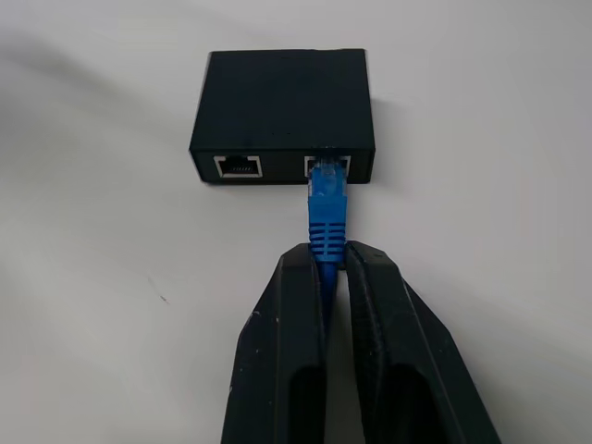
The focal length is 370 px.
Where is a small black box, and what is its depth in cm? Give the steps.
Position in the image: (278, 110)
Edges: (196, 118), (370, 115)
Span in the image = sqrt((370 - 196)**2 + (118 - 115)**2) = 174 px
Real span ~ 5.5 cm
Depth = focal length * real span / span in the image = 370 * 5.5 / 174 = 11.7 cm
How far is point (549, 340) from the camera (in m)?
0.099
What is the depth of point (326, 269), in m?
0.094
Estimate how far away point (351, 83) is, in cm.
12.1
